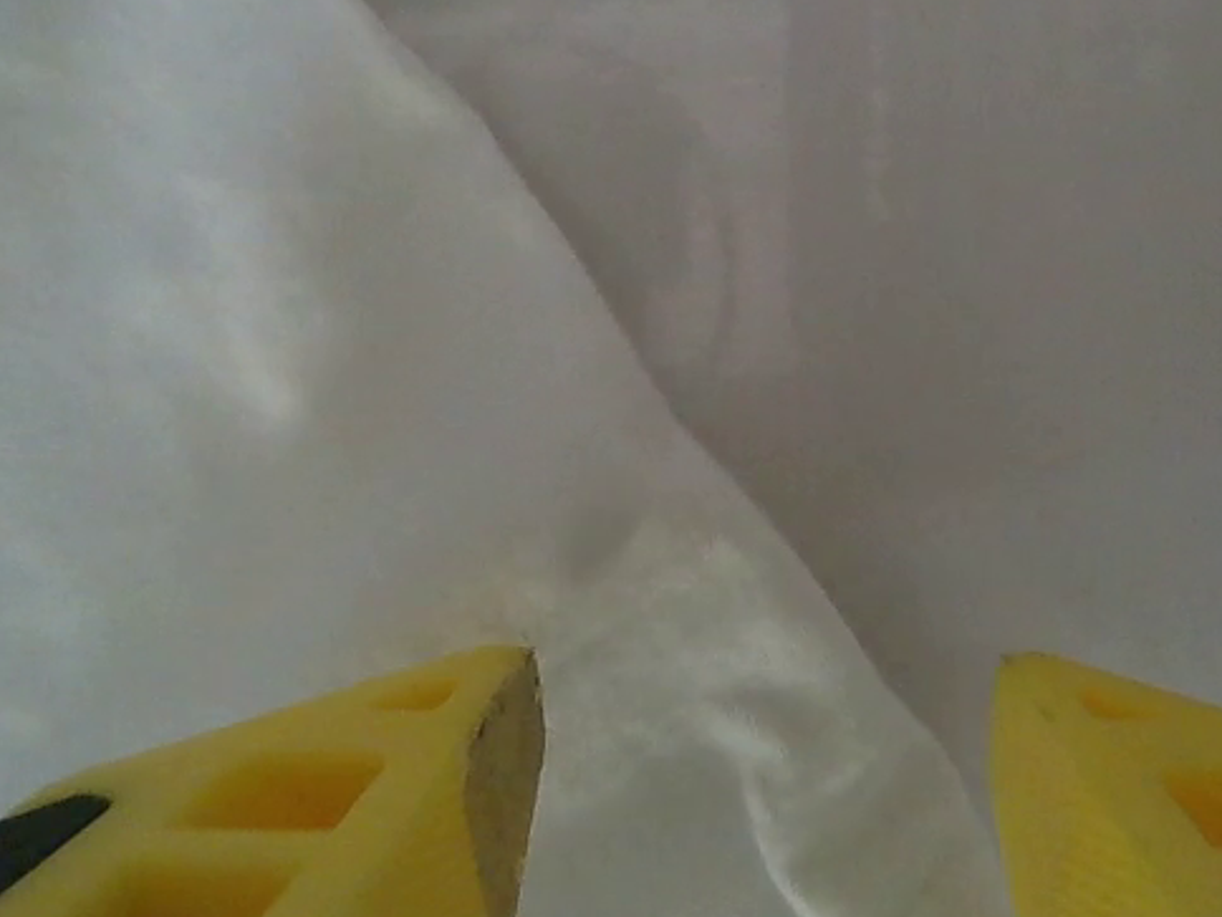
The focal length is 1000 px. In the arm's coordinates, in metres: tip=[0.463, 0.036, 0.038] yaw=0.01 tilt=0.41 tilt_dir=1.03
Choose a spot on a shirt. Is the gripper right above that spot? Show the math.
Shirt: pixel (710, 751)
Where the gripper would land: (734, 631)
Offset right in the picture ≈ -0.003 m
Offset up in the picture ≈ -0.014 m
Picture right, in the arm's axes = (cos(yaw), sin(yaw)) = (cos(0.01), sin(0.01)) = (1.000, 0.010)
Picture up, in the arm's axes = (-sin(yaw), cos(yaw)) = (-0.010, 1.000)
Move = offset right * picture right + offset up * picture up = -0.003 * (1.000, 0.010) + (-0.014) * (-0.010, 1.000) = (-0.003, -0.014) m
New position = tip + move = (0.463, 0.036) + (-0.003, -0.014) = (0.460, 0.022) m
Length of the move = sqrt((-0.003)^2 + (-0.014)^2) = 0.014 m
Lined up (within 0.02 m)? 0.014 < 0.02, so yes
